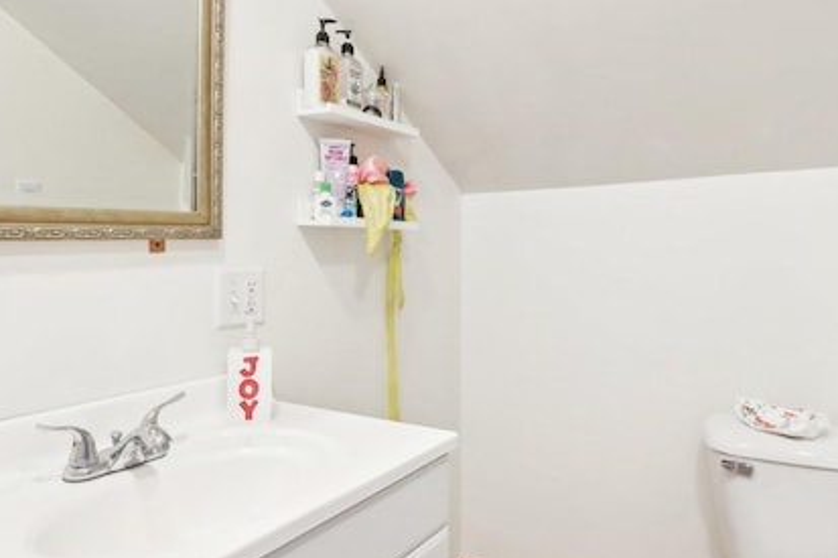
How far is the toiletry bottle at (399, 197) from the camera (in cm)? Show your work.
Edges: (395, 169), (398, 221)
True span ≈ 13.3 cm
Span in pixels = √((398 − 395)² + (221 − 169)²) = 52 px
Focal length ≈ 620 px
Depth = focal length × true span / span in pixels = 620 × 13.3 / 52 = 158.6 cm
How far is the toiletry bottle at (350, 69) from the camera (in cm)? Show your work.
Edges: (350, 30), (352, 107)
True span ≈ 18.9 cm
Span in pixels = √((352 − 350)² + (107 − 30)²) = 77 px
Depth = focal length × true span / span in pixels = 620 × 18.9 / 77 = 152.2 cm
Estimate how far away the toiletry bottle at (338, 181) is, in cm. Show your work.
Edges: (335, 138), (339, 216)
True span ≈ 18.3 cm
Span in pixels = √((339 − 335)² + (216 − 138)²) = 78 px
Depth = focal length × true span / span in pixels = 620 × 18.3 / 78 = 145.5 cm
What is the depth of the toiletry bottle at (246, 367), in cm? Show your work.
Edges: (250, 323), (249, 422)
True span ≈ 19.1 cm
Span in pixels = √((250 − 249)² + (422 − 323)²) = 99 px
Depth = focal length × true span / span in pixels = 620 × 19.1 / 99 = 119.6 cm
